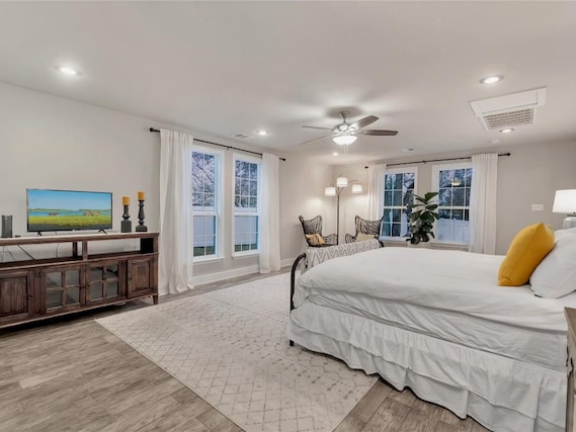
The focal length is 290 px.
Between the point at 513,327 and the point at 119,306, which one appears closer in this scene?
the point at 513,327

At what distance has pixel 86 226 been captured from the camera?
3.60 metres

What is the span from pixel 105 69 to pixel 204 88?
2.89 feet

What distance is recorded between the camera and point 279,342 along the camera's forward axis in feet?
9.00

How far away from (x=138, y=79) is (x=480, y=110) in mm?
3805

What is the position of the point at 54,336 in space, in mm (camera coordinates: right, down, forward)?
(-2262, 1167, 2903)

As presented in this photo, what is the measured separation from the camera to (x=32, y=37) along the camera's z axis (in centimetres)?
225

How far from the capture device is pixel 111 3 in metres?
1.86

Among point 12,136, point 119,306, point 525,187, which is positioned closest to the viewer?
point 12,136

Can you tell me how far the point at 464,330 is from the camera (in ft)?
5.90

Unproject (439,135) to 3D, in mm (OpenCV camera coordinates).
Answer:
(2464, -1312, 4709)

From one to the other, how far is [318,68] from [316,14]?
700 millimetres

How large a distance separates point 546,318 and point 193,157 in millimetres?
4822

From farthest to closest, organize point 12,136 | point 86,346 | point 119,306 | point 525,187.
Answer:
point 525,187 > point 119,306 > point 12,136 > point 86,346

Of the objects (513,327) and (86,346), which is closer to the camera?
(513,327)

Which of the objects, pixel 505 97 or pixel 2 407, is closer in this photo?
pixel 2 407

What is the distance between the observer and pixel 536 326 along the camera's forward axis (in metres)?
1.56

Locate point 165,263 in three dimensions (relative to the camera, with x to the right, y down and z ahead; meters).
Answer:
(-1.81, 0.70, 4.39)

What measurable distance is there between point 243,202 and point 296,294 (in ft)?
11.1

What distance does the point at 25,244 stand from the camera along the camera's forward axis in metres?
2.92

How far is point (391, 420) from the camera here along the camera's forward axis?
174 centimetres

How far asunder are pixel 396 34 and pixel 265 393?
8.77ft

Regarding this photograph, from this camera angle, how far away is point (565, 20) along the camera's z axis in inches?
73.3
